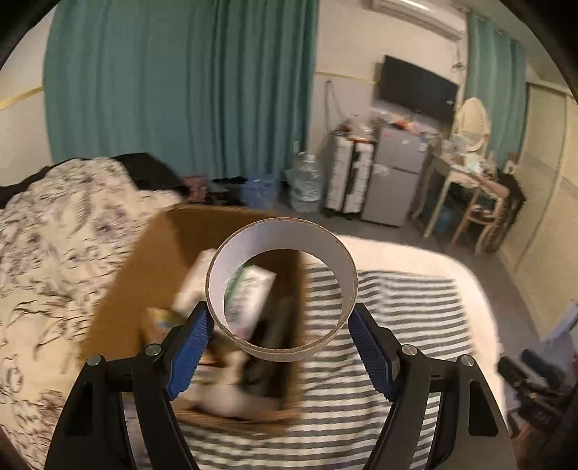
[INFO] the spot at <275, 124> or the open cardboard box seen at <145, 260> in front: the open cardboard box seen at <145, 260>
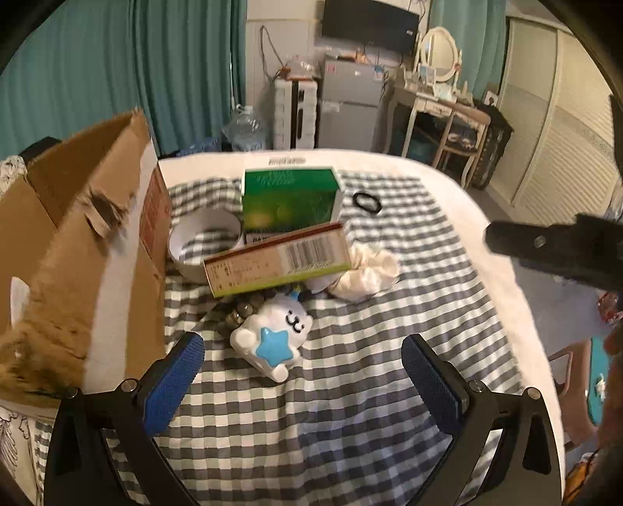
[INFO] the flat barcode box seen at <277, 259> or the white cloth scrunchie seen at <367, 274> in front: the flat barcode box
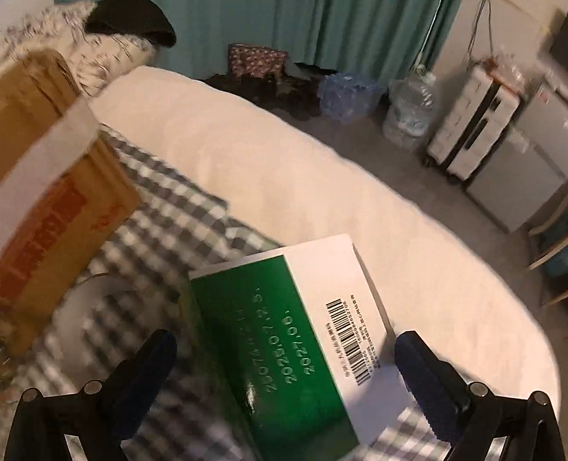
[INFO] the spot at <91, 283> or the spot at <278, 71> in front: the spot at <91, 283>
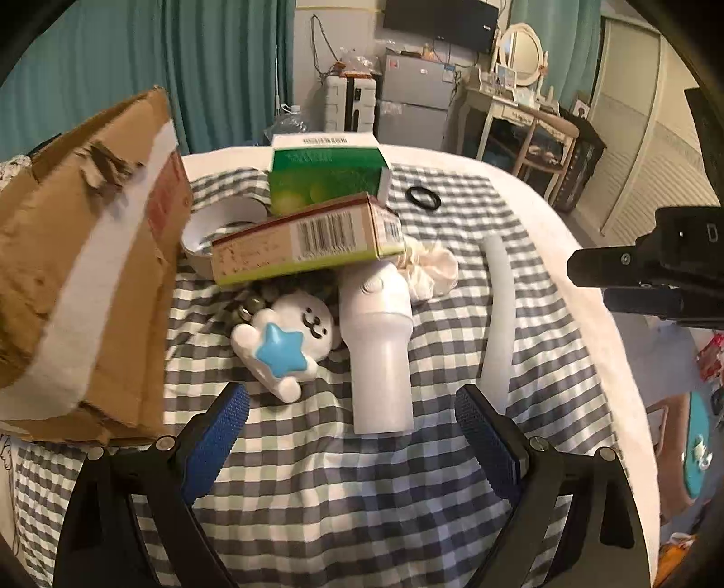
[INFO] the spot at <432, 176> or the white bottle seen at <378, 344> in front: the white bottle seen at <378, 344>
